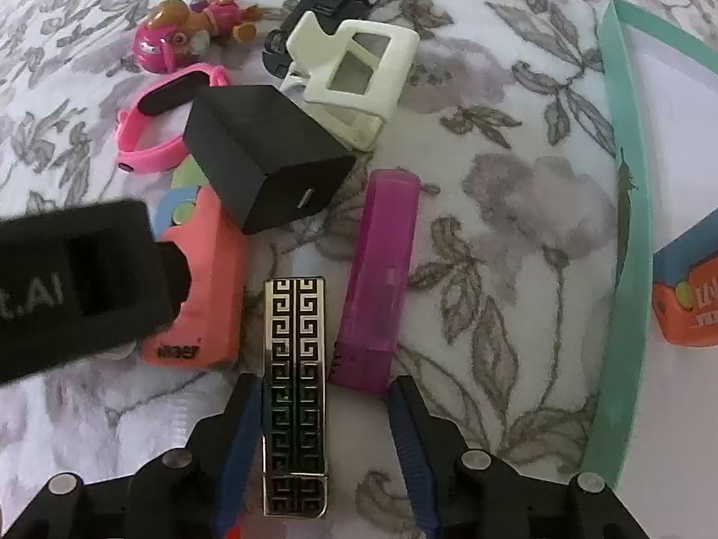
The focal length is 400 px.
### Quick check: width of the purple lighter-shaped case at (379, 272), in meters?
Best guess: 0.020 meters.

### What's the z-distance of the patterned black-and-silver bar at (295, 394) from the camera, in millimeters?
Close to 117 millimeters.

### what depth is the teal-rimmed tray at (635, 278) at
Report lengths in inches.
The camera is 4.2 inches from the teal-rimmed tray at (635, 278).

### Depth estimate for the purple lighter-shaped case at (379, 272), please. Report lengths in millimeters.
That's 133 millimeters.

